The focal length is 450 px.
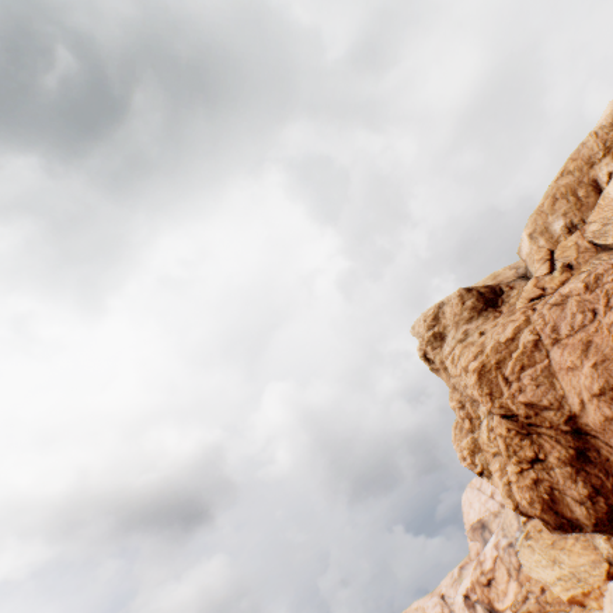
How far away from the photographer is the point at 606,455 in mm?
25286

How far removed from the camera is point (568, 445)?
2645 cm

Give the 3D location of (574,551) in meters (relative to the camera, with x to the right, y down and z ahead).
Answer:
(40.50, 35.38, 70.87)

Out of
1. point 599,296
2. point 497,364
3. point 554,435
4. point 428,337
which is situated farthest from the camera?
point 428,337

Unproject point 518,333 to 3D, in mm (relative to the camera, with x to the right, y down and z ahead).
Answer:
(13763, 1436, 28589)

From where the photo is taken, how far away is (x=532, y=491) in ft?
93.8

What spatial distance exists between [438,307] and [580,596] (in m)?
57.7

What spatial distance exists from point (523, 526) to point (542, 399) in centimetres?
6471

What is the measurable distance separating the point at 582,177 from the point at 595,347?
1623 centimetres

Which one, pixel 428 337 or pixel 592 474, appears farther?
pixel 428 337

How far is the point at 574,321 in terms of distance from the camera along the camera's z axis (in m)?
26.1

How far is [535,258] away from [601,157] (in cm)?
910

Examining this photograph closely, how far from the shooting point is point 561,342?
26384 mm

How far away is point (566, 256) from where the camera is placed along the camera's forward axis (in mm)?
33987

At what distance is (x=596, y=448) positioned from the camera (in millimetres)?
25535

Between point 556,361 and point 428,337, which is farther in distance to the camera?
point 428,337

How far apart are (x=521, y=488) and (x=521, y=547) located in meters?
63.6

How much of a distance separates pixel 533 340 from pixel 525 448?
6.54 meters

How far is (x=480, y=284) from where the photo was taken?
4606cm

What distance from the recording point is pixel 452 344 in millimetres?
40663

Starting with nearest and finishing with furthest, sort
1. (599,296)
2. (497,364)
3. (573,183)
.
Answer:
(599,296) < (497,364) < (573,183)

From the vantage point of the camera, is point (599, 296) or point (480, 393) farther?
point (480, 393)

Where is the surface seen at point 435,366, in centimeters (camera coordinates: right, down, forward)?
(1280, 530, 4325)
